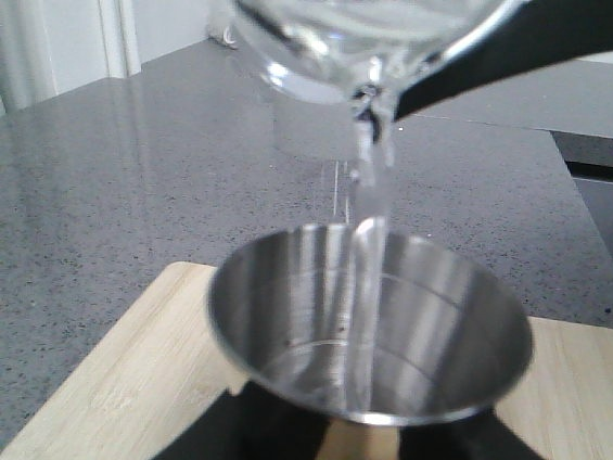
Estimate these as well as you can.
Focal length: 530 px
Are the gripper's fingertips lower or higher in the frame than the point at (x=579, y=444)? Higher
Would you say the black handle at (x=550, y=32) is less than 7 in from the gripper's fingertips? Yes
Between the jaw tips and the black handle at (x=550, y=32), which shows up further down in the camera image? The jaw tips
